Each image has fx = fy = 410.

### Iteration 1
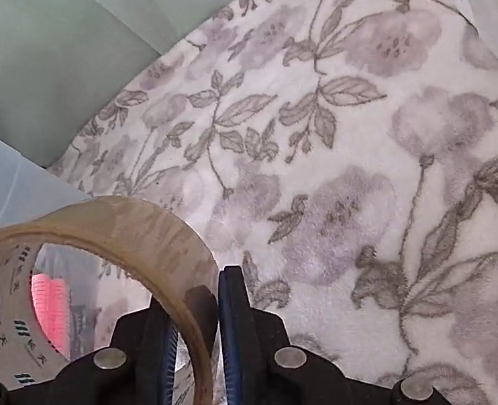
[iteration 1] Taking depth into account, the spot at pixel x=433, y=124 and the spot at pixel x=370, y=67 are 68 mm apart.

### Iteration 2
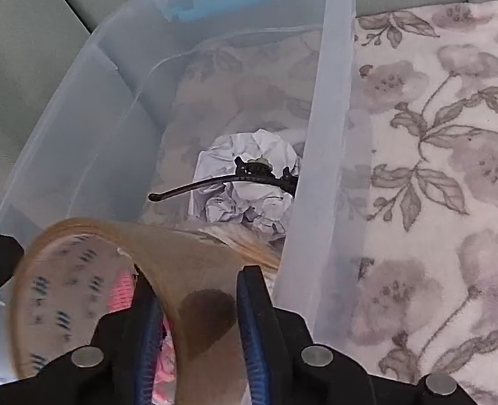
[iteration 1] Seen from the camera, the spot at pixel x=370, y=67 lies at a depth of 260 mm.
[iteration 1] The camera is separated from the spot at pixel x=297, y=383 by 73 mm.
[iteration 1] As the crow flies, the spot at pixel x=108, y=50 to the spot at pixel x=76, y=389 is 417 mm.
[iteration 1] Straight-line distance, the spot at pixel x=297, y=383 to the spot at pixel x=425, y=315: 133 mm.
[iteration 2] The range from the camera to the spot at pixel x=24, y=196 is 239 mm.
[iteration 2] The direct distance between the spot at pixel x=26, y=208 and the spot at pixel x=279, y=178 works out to 169 mm.
